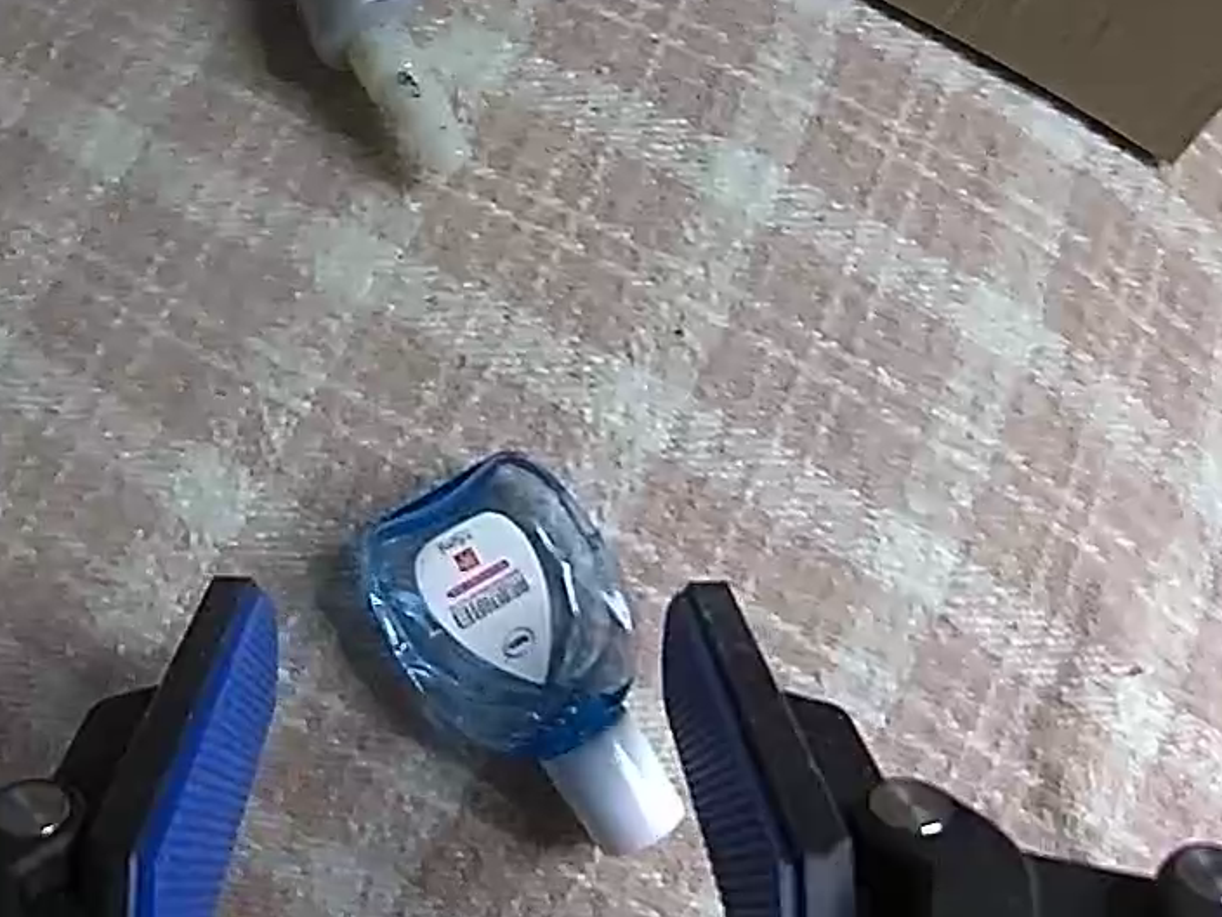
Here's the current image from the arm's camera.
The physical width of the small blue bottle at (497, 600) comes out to 2.9 centimeters.
